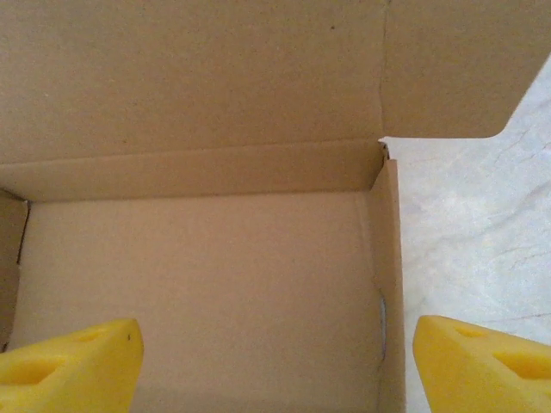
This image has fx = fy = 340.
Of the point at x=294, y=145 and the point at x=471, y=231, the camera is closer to the point at x=294, y=145.
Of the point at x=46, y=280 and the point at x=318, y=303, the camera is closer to the point at x=318, y=303.
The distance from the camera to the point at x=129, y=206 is 253 millimeters.
